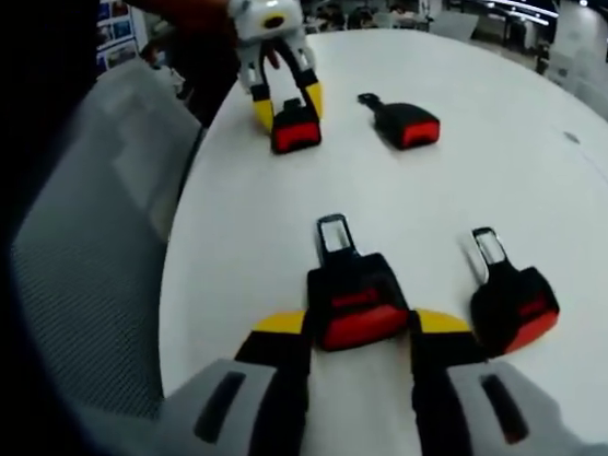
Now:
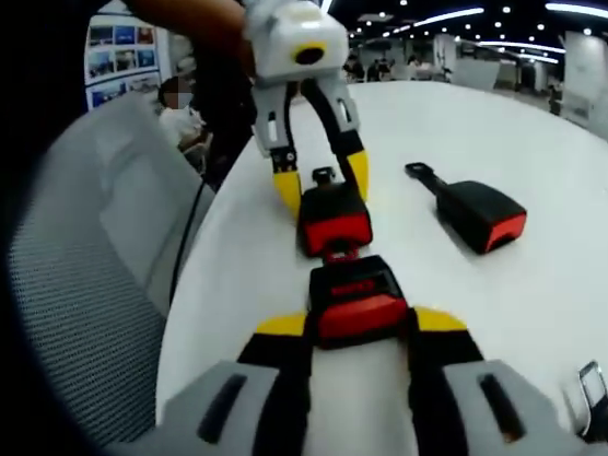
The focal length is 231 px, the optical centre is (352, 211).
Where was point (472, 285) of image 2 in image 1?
[391, 168]
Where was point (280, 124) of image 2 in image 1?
[257, 69]
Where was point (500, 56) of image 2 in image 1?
[488, 10]
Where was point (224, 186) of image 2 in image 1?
[213, 122]
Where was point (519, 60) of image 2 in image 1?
[509, 17]
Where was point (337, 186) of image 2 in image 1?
[300, 108]
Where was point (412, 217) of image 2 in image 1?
[355, 128]
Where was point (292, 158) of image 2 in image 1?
[266, 91]
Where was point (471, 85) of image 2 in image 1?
[448, 35]
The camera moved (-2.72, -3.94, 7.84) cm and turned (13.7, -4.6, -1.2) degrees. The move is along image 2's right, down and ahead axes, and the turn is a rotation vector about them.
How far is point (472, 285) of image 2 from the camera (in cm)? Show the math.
Same point in image 1: (391, 168)
Lens distortion: too large to triangulate
Depth: about 13.6 cm
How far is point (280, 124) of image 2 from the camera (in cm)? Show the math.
Same point in image 1: (257, 69)
Lens distortion: too large to triangulate
Depth: about 18.4 cm
